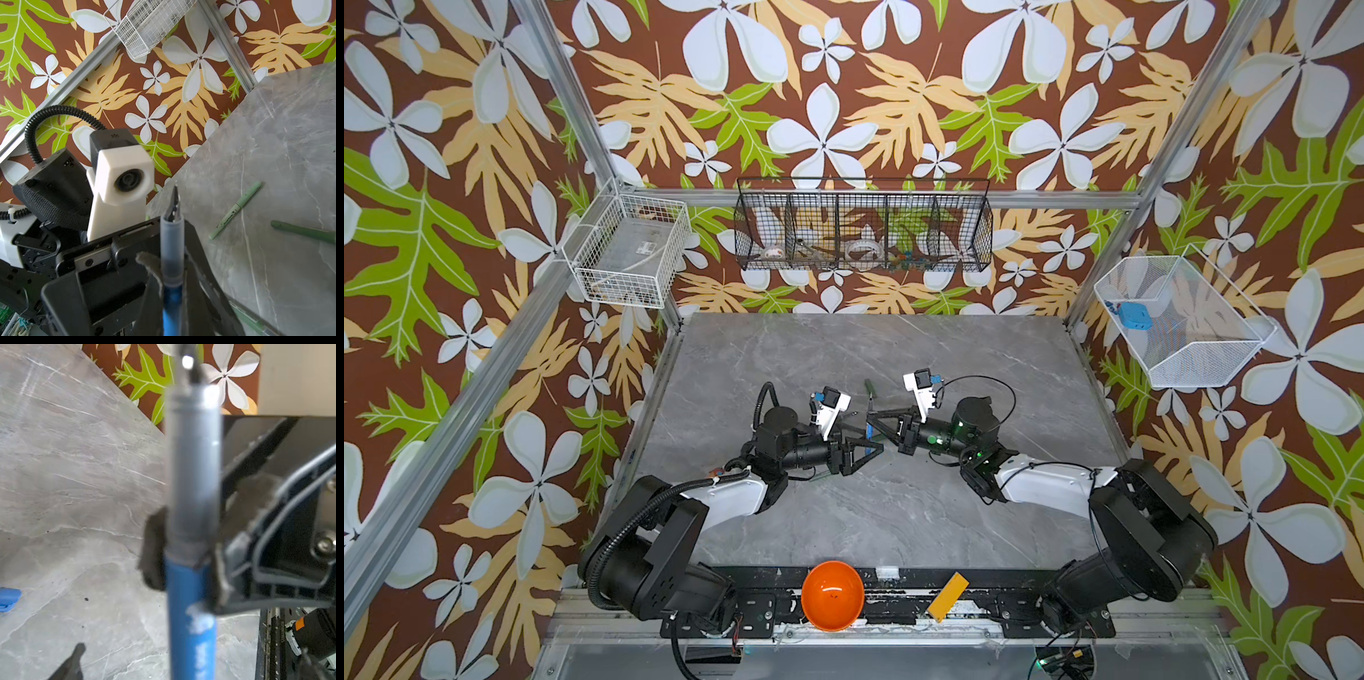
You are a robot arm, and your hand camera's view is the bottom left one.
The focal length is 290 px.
The spot at (x=119, y=555) sits 35.1 centimetres from the camera.
The distance between the lens and the spot at (x=62, y=436) is 42.4 centimetres.
The estimated depth of the spot at (x=251, y=356) from the camera is 60.1 centimetres.
From the viewpoint of this photo, the spot at (x=69, y=676) is 8.6 centimetres away.
The distance from the camera to the spot at (x=137, y=349) is 68.1 centimetres.
Along the camera's viewing axis, the spot at (x=86, y=653) is 25.6 centimetres out.
The distance from the spot at (x=69, y=676) to the spot at (x=86, y=653) is 18.8 centimetres.
The depth at the spot at (x=28, y=601) is 25.5 centimetres.
